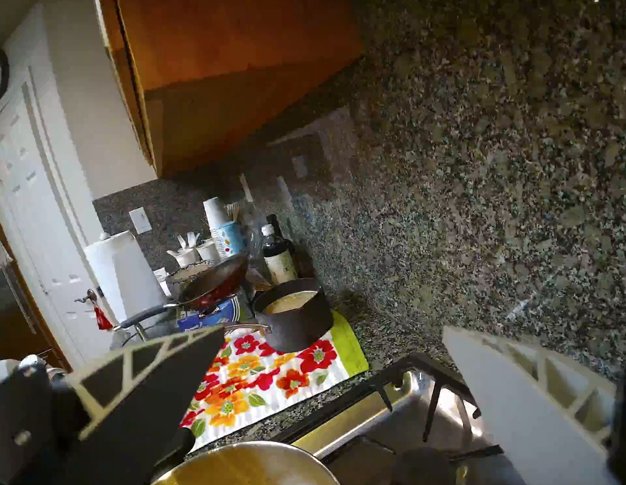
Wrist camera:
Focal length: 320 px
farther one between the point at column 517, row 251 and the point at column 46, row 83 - The point at column 46, row 83.
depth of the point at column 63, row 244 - 156.3 centimetres.
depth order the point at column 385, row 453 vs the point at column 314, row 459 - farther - The point at column 385, row 453.
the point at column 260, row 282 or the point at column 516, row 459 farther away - The point at column 260, row 282.
